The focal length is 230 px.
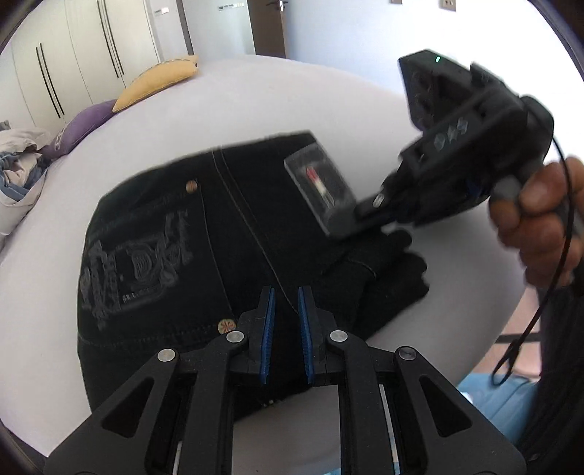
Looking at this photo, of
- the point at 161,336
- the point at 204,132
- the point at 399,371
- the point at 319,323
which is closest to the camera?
the point at 399,371

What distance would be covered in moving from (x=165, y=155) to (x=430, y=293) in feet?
1.222

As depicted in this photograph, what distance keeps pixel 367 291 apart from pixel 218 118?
36.0 centimetres

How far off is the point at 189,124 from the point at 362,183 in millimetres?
332

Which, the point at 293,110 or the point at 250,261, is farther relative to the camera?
the point at 293,110

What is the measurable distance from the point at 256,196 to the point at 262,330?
129mm

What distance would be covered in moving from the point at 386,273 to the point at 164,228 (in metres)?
0.186

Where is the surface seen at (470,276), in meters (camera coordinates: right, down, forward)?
(0.158, 0.034, 0.145)

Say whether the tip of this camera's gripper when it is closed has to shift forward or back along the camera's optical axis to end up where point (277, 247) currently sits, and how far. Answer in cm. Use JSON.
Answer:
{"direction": "forward", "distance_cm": 3.5}

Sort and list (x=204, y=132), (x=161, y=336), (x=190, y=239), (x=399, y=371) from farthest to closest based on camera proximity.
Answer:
1. (x=204, y=132)
2. (x=190, y=239)
3. (x=161, y=336)
4. (x=399, y=371)

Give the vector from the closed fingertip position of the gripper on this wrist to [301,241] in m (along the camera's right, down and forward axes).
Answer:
(0.011, -0.031, 0.036)

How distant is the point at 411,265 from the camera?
0.152 metres

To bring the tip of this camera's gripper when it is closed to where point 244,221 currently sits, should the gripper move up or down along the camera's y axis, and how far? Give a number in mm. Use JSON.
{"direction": "up", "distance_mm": 47}

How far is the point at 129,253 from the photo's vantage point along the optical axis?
0.165m

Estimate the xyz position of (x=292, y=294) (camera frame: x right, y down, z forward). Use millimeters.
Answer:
(4, 38, 145)

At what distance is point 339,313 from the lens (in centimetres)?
13.3

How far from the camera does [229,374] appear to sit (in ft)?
0.208

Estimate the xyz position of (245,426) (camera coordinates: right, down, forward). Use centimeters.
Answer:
(-2.8, 12.5, 10.8)

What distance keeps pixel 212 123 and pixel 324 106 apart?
0.190 meters

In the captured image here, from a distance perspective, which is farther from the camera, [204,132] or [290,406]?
[204,132]

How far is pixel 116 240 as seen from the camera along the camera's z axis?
172 mm

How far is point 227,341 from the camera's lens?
0.252 ft

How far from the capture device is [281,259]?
0.524 ft

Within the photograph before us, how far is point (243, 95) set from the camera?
414 mm

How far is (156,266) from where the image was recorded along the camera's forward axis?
0.160m

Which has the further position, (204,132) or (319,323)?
(204,132)

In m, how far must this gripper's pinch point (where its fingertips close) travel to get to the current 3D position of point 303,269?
0.029
